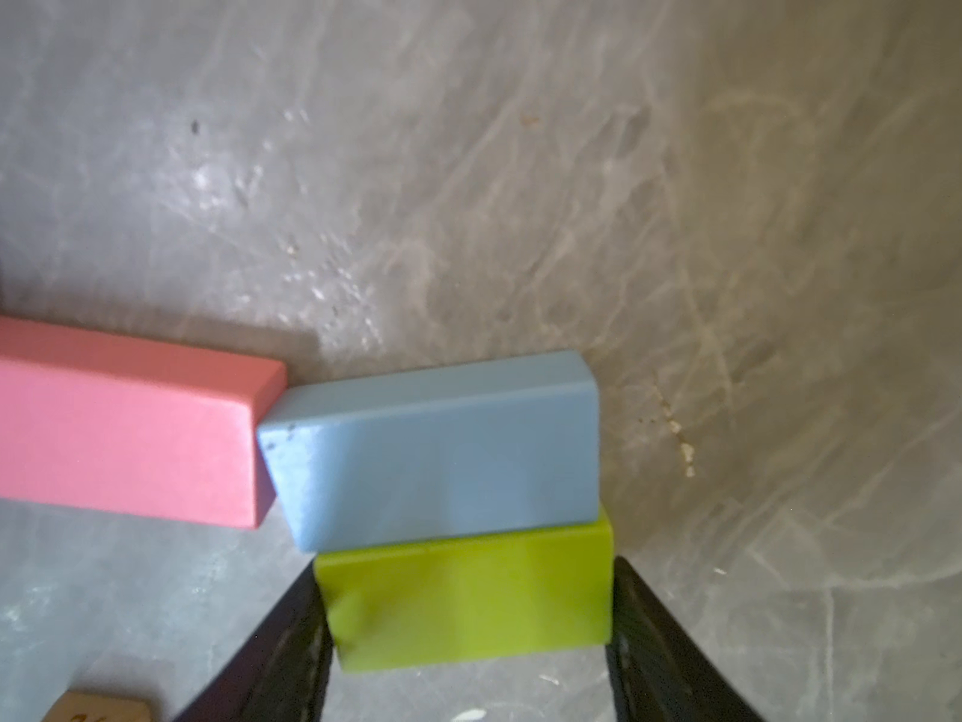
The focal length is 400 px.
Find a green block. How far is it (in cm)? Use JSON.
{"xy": [462, 600], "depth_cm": 8.2}
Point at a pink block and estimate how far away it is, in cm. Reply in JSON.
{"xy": [74, 419], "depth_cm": 7.1}
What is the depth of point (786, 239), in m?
0.076
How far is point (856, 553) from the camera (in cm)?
10.5
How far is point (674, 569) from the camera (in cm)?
10.6
